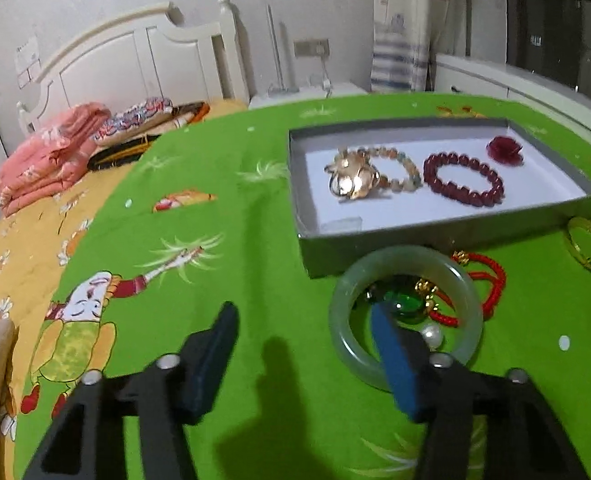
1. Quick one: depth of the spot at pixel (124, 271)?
7.8 in
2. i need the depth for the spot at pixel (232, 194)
10.0 in
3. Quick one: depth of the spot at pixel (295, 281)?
6.7 in
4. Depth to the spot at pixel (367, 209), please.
8.2 in
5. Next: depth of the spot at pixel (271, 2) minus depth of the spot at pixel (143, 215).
28.2 in
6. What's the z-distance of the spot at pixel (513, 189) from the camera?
7.9 in
